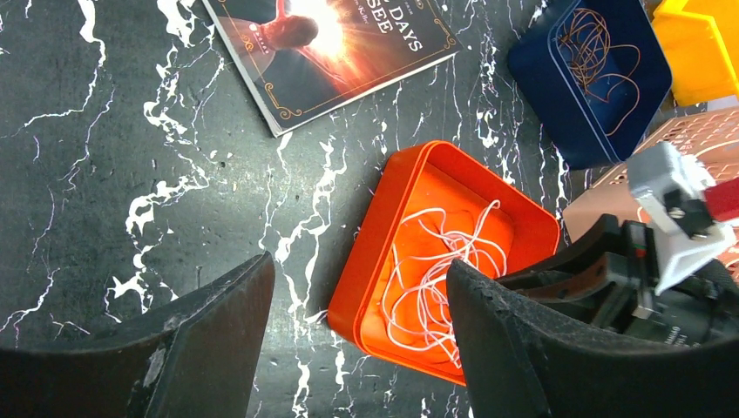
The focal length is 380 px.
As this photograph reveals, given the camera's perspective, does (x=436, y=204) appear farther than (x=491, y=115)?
No

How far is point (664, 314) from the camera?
0.22 meters

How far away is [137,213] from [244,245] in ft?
0.25

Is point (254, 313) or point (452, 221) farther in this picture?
point (452, 221)

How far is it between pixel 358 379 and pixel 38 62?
33.5 centimetres

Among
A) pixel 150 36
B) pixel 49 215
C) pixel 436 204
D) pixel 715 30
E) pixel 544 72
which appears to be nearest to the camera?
pixel 49 215

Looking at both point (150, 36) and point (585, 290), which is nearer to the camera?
point (585, 290)

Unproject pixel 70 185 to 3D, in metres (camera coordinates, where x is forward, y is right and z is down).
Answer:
(0.244, -0.191, -0.018)

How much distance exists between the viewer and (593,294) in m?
0.24

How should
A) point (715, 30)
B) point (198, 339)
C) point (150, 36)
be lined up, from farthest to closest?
point (715, 30) > point (150, 36) > point (198, 339)

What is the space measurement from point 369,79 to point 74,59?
21.2 centimetres

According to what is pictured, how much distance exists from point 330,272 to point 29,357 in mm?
287

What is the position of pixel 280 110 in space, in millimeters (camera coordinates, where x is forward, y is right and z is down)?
(290, -63, -79)

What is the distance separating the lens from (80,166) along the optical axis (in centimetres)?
24.6

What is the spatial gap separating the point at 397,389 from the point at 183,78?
326 mm

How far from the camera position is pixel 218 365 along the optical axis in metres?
0.09

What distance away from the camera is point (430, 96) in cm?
38.1

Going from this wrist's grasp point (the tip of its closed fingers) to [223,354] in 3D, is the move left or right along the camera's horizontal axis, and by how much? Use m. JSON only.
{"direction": "left", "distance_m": 0.034}

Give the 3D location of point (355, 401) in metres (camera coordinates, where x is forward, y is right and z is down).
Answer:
(0.338, -0.006, 0.171)

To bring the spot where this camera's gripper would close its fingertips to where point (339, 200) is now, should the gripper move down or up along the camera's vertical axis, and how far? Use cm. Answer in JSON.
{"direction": "up", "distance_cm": 2.8}

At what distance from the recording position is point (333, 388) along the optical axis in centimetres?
32.8

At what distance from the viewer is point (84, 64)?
0.813 feet

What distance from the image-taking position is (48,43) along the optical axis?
0.24 meters

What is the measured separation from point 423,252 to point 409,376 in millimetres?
122

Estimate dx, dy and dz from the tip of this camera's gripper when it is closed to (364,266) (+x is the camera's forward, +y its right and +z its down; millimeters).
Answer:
(155, 4, 26)

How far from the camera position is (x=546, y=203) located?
1.516 ft

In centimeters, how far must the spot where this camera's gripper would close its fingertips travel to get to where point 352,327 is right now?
15.4
